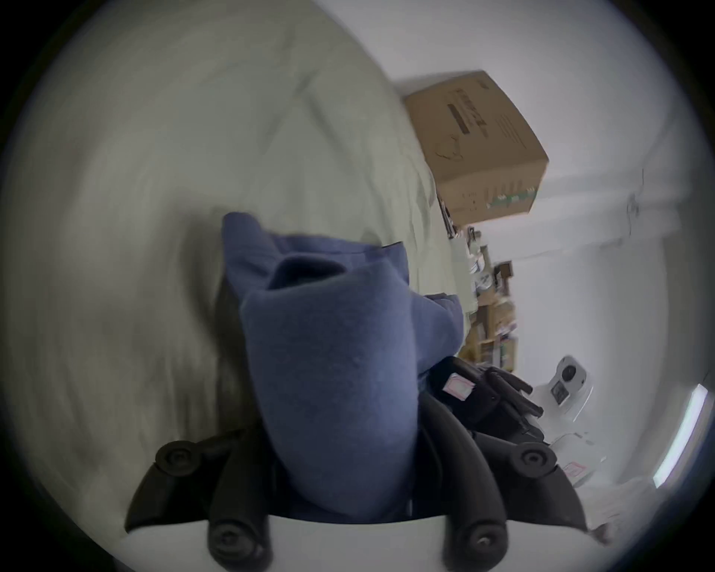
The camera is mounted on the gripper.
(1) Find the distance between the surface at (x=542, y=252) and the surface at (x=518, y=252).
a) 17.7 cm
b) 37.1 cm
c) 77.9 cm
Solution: b
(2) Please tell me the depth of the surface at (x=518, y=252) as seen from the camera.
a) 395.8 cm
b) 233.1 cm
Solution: b
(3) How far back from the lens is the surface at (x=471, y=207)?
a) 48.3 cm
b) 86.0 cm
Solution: b
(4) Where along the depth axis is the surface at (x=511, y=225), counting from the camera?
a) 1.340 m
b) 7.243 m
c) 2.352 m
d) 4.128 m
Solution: c
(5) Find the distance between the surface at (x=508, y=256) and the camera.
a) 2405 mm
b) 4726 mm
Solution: a
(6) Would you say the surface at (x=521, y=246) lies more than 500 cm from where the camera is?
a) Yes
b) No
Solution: b
